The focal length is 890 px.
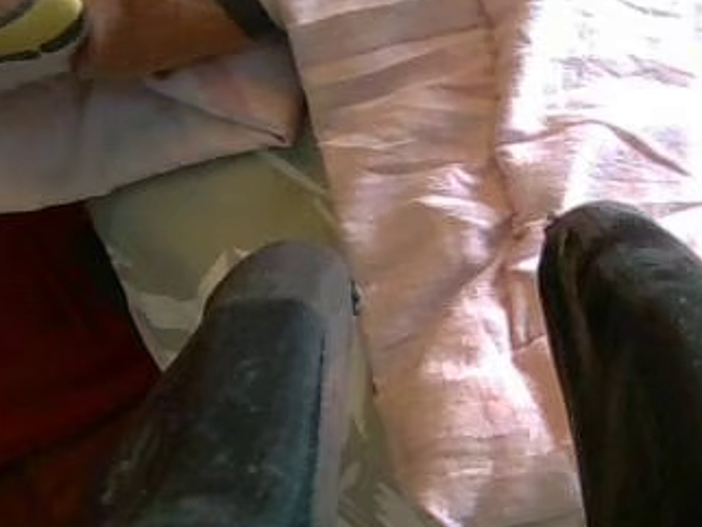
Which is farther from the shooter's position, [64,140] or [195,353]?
[64,140]

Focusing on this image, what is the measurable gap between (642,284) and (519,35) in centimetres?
17.8

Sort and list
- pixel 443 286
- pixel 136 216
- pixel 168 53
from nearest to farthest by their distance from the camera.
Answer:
pixel 443 286 → pixel 168 53 → pixel 136 216

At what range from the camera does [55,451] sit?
805 millimetres

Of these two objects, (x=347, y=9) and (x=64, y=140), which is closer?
(x=347, y=9)

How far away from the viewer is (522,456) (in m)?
0.215

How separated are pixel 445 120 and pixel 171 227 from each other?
0.124 metres

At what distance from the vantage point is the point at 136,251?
350mm

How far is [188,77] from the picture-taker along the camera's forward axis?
0.287m

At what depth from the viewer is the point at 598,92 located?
24.0cm

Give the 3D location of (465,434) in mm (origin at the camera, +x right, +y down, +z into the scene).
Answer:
(29, 45, 221)

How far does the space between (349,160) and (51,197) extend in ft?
0.422

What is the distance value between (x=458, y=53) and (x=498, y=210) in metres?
0.046

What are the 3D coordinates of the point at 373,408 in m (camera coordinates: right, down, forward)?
(0.007, 0.044, 0.260)

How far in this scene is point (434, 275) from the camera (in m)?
0.240

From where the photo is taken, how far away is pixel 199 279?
0.318m

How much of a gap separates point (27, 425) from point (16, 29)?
573 mm

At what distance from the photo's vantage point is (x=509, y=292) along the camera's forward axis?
0.230m

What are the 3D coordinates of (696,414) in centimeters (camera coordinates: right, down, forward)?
(2.5, 1.1, 6.0)

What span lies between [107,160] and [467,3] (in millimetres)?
139

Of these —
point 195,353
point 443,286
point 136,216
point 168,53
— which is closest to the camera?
point 195,353

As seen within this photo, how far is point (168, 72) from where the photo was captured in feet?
0.943

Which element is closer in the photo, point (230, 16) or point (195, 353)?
point (195, 353)
